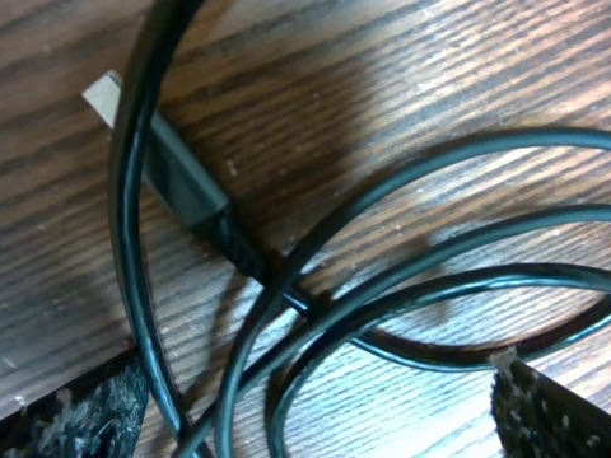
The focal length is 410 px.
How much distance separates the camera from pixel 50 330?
9.0cm

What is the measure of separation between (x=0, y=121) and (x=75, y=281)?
33 millimetres

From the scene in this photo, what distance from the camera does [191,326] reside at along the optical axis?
9.5cm

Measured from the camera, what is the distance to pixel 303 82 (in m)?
0.08

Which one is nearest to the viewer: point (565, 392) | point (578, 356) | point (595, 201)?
point (565, 392)

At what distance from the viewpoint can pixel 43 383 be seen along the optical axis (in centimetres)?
9.5

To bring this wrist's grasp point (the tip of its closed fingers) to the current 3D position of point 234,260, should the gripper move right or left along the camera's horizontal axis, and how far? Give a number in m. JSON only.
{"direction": "left", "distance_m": 0.018}

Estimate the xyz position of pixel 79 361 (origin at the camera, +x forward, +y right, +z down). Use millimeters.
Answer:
(94, -50, 30)

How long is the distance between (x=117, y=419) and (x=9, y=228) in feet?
0.14

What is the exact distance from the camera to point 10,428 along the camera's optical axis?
0.203 ft

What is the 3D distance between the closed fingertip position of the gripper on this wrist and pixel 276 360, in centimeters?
1.2

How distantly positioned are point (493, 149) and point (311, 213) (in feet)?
0.14

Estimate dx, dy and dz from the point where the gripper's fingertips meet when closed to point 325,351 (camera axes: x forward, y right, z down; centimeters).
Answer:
(0.5, 0.1, -0.4)

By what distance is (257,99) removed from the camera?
0.08 m

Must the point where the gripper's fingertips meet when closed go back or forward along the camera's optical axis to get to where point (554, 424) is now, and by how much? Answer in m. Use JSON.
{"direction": "back", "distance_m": 0.026}

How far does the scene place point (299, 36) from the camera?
72 millimetres

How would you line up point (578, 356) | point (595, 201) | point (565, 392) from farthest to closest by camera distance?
point (578, 356) > point (595, 201) > point (565, 392)

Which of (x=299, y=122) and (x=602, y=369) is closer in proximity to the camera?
(x=299, y=122)

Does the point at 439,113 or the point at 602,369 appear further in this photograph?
the point at 602,369

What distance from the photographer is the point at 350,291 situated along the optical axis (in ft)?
0.32

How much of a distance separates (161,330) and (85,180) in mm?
37

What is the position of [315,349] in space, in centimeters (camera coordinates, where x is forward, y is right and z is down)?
(10.1, 0.2, 2.9)

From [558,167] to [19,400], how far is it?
0.439 ft

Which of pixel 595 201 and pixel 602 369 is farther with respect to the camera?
pixel 602 369

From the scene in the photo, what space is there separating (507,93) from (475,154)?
0.01 meters

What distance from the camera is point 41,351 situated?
9.2 centimetres

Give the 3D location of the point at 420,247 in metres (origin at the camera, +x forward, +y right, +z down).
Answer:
(0.095, 0.027, 0.004)
